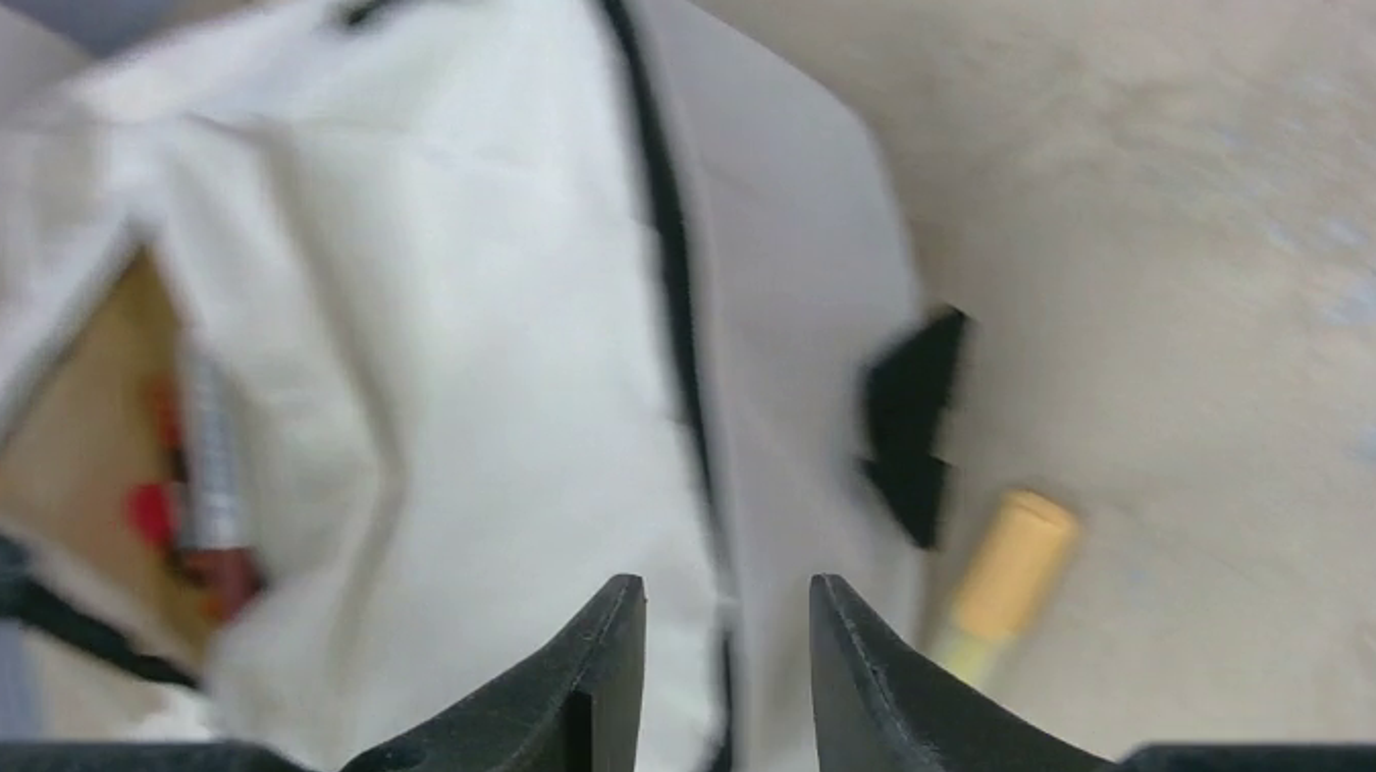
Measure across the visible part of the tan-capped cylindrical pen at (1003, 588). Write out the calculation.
Real span ~ 2.4 cm
Edges: (967, 568), (1040, 608)
Apparent span = sqrt((1040 - 967)**2 + (608 - 568)**2) = 83 px
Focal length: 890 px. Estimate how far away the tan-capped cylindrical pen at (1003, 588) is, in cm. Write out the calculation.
Distance = focal length * real span / apparent span = 890 * 2.4 / 83 = 25.7 cm
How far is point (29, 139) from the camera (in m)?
0.370
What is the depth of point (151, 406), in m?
0.349
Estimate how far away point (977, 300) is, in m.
0.284
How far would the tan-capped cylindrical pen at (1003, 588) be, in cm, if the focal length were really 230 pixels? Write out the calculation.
Distance = focal length * real span / apparent span = 230 * 2.4 / 83 = 6.7 cm
